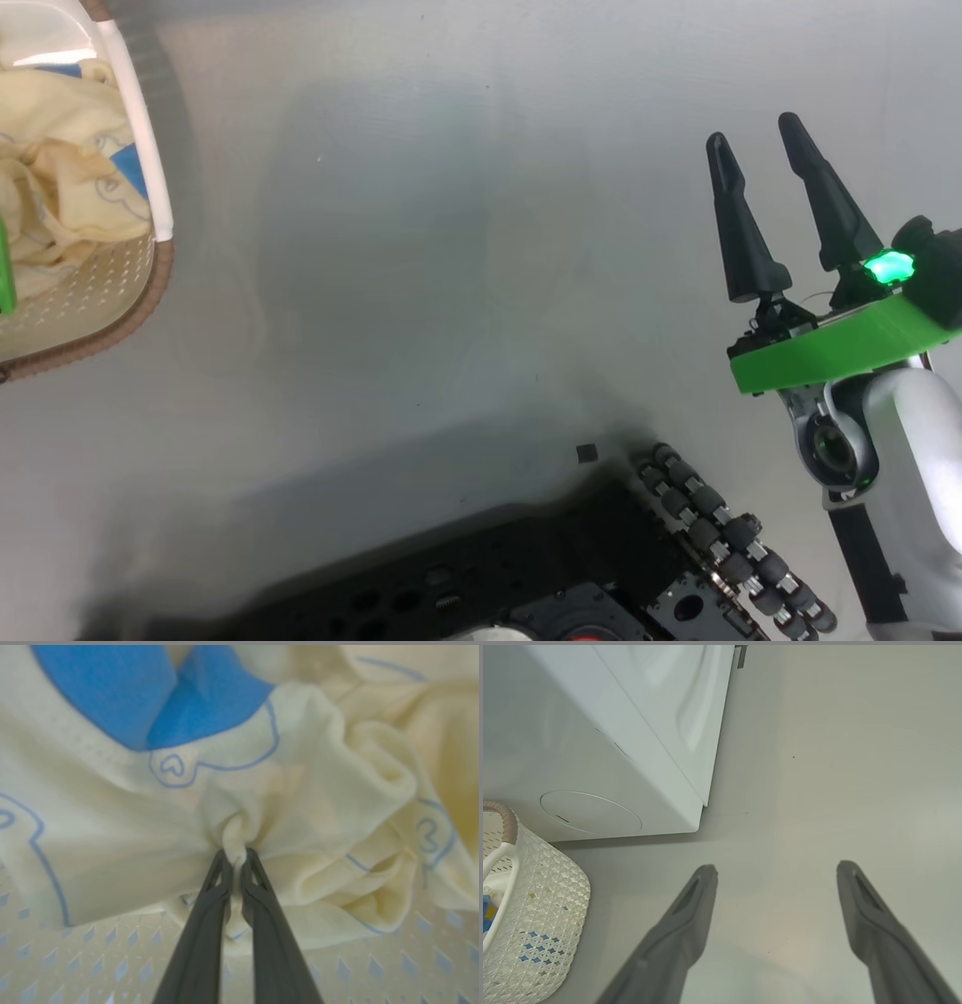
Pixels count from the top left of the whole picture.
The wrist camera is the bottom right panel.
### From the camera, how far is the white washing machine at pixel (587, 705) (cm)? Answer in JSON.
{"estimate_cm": 23.7}

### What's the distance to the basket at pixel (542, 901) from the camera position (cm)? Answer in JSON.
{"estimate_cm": 35.4}

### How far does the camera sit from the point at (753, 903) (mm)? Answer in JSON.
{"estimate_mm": 344}

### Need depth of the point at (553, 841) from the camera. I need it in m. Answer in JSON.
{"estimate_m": 0.467}

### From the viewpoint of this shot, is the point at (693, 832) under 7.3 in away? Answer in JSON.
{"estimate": false}

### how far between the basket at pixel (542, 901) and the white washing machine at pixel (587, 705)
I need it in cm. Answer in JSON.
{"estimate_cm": 22.8}

